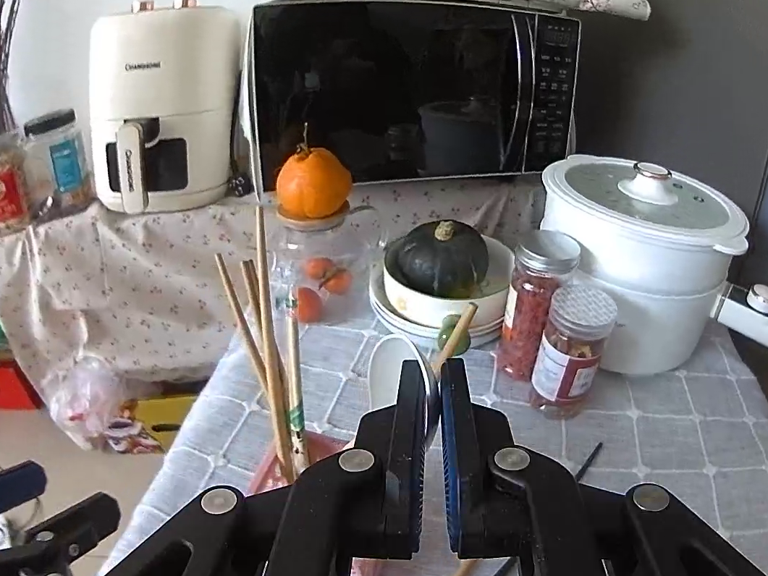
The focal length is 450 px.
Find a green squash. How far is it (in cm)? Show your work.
Position in the image: (441, 260)
Endpoints: (395, 251), (488, 264)
Apparent size = sqrt((488 - 395)^2 + (264 - 251)^2) = 94 px
Physical size ≈ 10.0 cm
Distance = focal length * physical size / apparent size = 450 * 10.0 / 94 = 47.9 cm
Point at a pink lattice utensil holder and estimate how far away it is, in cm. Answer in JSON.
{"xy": [365, 571], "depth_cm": 21.3}
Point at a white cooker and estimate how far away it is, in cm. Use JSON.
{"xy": [659, 237], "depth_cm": 34.8}
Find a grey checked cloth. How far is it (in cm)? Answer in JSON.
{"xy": [695, 430], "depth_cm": 36.7}
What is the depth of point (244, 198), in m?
0.605
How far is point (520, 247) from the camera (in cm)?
38.6
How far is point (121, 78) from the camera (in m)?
0.443
